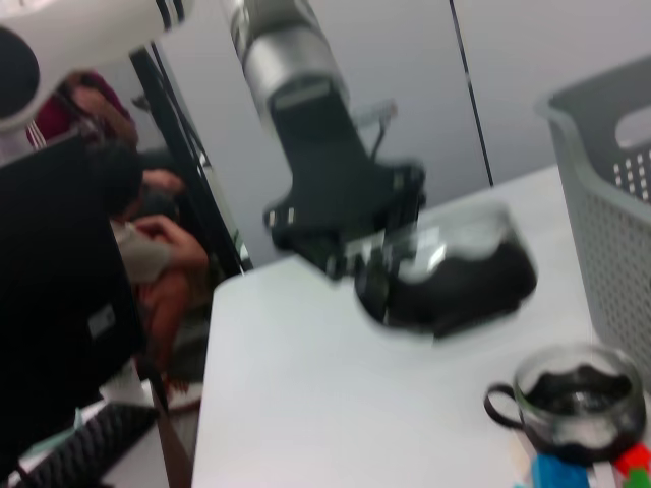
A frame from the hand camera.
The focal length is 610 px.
The distance from the camera to point (604, 195) is 35.1 cm.
The depth of point (402, 119) is 87.7 cm.
Going straight from point (604, 195) to point (16, 256) covers 68.8 cm.
